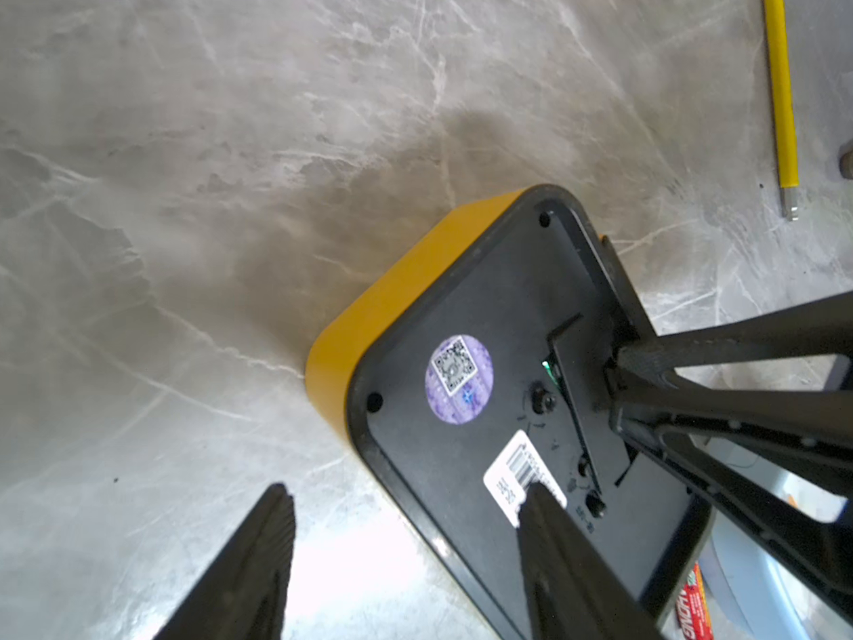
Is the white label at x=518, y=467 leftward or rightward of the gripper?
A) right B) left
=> A
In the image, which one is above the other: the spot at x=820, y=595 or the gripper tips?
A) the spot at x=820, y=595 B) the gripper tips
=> B
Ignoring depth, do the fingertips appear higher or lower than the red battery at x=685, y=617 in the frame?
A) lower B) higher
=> B
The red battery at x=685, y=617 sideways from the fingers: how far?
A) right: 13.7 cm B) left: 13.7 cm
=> A
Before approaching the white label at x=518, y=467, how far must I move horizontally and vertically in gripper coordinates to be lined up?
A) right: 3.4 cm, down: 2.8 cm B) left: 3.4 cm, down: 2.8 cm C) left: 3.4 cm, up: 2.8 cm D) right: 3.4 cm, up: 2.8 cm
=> A
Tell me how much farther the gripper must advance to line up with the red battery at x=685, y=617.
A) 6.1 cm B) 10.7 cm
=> A
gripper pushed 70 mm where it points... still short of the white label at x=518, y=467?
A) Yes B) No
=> B
